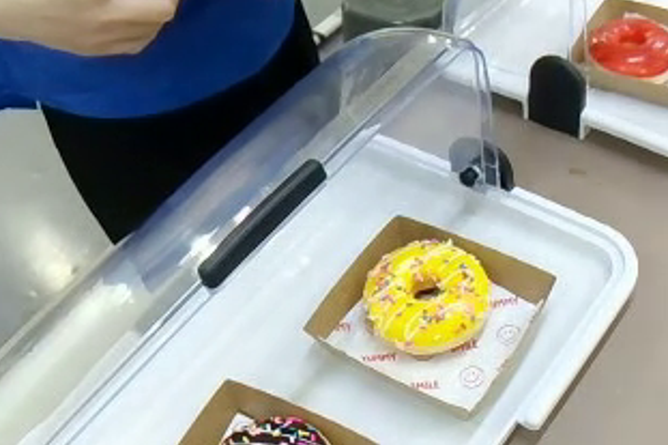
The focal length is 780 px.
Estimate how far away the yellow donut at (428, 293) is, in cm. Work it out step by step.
Real size ≈ 9.1 cm
Opposite edges: (364, 298), (488, 298)
Size in pixels = 488 − 364 = 124 px
Depth = focal length × real size / size in pixels = 780 × 9.1 / 124 = 57.2 cm
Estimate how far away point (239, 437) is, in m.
0.519
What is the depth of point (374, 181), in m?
0.679
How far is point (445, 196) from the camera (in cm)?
65.3
